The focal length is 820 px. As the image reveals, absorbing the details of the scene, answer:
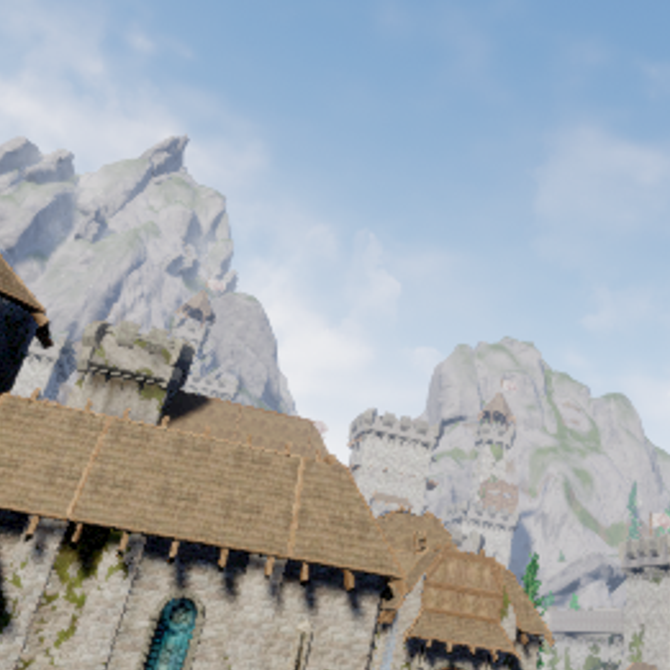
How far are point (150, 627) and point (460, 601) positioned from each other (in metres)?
23.8

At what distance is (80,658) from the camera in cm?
2407

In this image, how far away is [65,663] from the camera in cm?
2399

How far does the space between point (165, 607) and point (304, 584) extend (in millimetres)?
3740

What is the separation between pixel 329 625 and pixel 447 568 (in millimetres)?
20657

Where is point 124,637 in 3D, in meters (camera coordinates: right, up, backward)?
(-5.15, -7.76, -24.55)

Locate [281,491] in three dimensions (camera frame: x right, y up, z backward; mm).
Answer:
(-1323, -4622, -26982)

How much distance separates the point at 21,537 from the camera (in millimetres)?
24572

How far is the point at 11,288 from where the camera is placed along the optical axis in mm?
27822

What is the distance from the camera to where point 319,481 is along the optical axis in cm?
2767

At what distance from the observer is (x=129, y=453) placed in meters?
26.7

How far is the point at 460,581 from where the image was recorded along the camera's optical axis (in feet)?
147

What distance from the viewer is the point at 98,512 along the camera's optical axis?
24944mm

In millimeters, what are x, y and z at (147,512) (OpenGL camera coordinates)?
(-4848, -4713, -25313)

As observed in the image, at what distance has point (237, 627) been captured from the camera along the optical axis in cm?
2490

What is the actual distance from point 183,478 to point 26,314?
7349 millimetres

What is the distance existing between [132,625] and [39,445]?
18.6 feet

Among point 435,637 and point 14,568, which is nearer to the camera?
point 14,568

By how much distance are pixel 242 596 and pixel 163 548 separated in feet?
8.54
